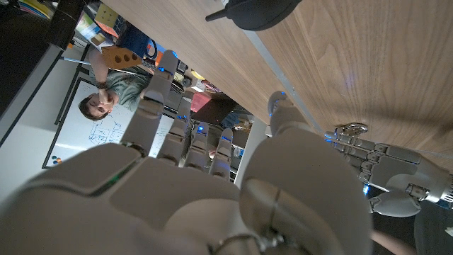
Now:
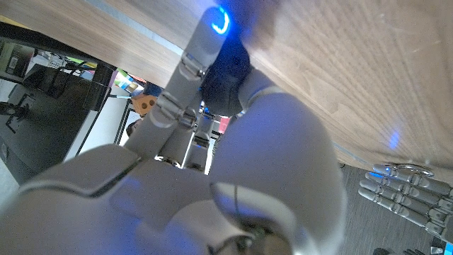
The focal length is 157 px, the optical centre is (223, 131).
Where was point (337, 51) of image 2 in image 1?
out of view
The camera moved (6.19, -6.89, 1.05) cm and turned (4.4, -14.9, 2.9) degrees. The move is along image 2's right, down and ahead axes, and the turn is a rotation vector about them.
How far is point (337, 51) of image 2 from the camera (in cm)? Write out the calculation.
In image 1: out of view, so can't triangulate
Estimated depth ~ 9.2 cm
